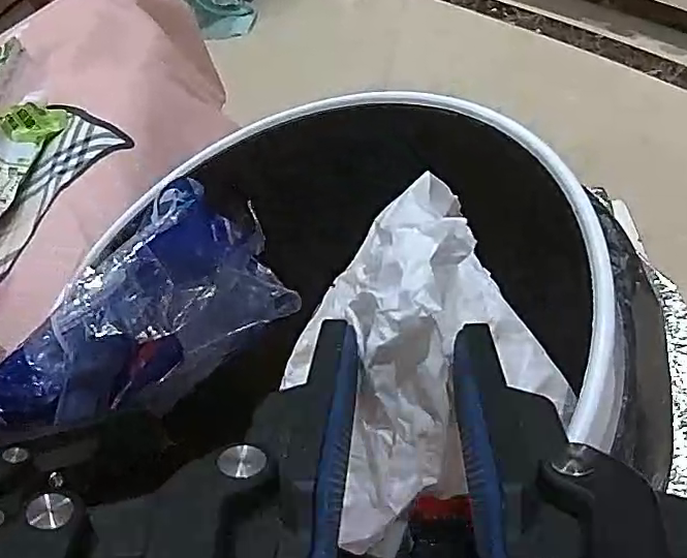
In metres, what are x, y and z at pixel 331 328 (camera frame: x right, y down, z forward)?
(-0.002, 0.009, 0.120)

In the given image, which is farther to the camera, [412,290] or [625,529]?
[412,290]

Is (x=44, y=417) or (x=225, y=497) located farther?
(x=44, y=417)

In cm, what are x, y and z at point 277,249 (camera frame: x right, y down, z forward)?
(-2.8, -1.2, 26.9)

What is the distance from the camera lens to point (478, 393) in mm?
101

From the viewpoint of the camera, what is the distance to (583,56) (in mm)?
964

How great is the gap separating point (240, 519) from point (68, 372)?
0.11 meters

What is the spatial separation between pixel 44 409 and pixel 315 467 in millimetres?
113

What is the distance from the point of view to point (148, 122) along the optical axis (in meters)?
0.38

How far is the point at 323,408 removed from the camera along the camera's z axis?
0.326 feet

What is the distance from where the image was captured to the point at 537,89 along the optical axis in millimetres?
967

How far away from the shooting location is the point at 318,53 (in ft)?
4.36

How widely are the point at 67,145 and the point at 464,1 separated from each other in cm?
106.6

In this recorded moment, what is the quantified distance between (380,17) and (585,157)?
677mm

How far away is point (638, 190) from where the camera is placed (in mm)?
771

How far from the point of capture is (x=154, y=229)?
0.18 metres

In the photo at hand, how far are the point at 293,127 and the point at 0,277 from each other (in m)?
0.20

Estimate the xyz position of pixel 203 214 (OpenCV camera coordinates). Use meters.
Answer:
(-0.041, -0.018, 0.183)

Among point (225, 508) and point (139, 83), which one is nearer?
point (225, 508)

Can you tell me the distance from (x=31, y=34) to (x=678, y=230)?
2.562ft

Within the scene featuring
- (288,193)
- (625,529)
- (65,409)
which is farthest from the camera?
(288,193)

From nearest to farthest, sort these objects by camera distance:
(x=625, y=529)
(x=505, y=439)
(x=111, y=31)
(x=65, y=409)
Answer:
1. (x=625, y=529)
2. (x=505, y=439)
3. (x=65, y=409)
4. (x=111, y=31)

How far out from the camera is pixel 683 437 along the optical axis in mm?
388
